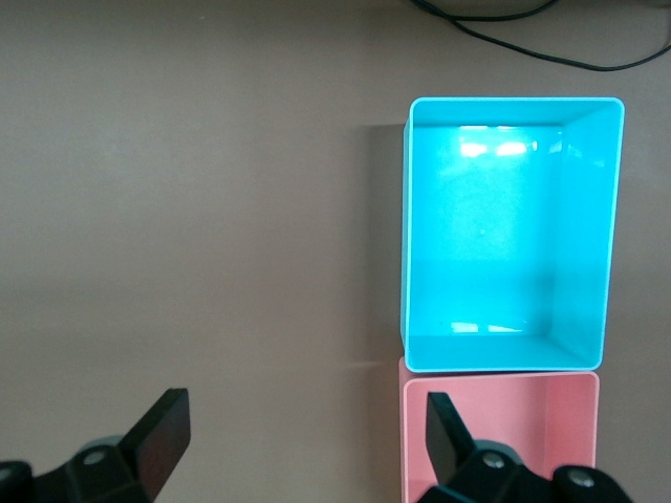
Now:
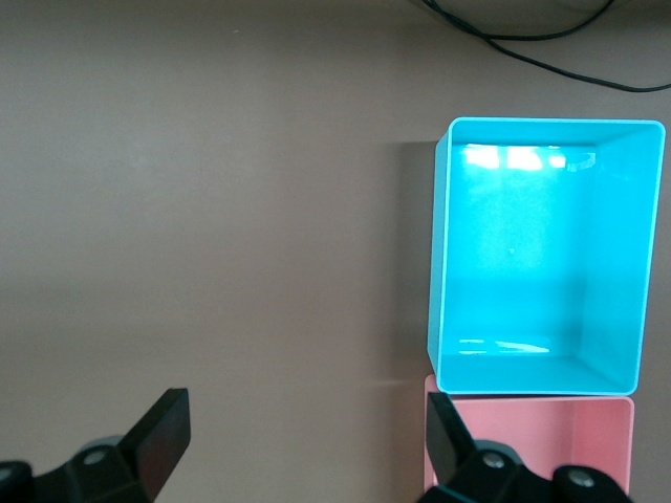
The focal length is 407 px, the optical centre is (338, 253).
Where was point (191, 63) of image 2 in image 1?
[157, 50]
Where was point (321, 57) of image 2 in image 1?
[287, 41]
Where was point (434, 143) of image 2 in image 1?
[402, 125]
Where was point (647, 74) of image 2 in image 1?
[612, 54]
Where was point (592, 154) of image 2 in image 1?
[560, 134]
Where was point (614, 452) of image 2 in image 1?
[581, 422]
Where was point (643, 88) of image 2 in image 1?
[608, 67]
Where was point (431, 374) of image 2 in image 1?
[403, 355]
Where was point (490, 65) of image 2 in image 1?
[456, 46]
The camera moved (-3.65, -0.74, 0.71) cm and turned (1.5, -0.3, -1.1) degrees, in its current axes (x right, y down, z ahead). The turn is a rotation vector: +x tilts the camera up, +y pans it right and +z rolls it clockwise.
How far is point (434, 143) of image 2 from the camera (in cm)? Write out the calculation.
Match in image 1: (402, 125)
Lens distortion: small
Without the rotation = (402, 125) rotated by (-1.5, 0.3, 1.1) degrees = (406, 138)
Parallax in x = 406 - 434 = -28 px
Pixels from centre = 406 - 338 = 68 px
Depth = (focal length * move right - pixels from centre * move ahead) / parallax = (407 * (-3.65) - 68 * 0.71) / (-28) = (-1485.55 - 48.28) / (-28) = -1533.83 / (-28) = 54.8 cm
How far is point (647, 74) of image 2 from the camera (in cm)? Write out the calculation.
Match in image 1: (612, 54)
Lens distortion: small
Without the rotation = (612, 54) rotated by (-1.5, 0.3, 1.1) degrees = (615, 72)
Parallax in x = 615 - 647 = -32 px
Pixels from centre = 615 - 338 = 277 px
Depth = (focal length * move right - pixels from centre * move ahead) / parallax = (407 * (-3.65) - 277 * 0.71) / (-32) = (-1485.55 - 196.67) / (-32) = -1682.22 / (-32) = 52.6 cm
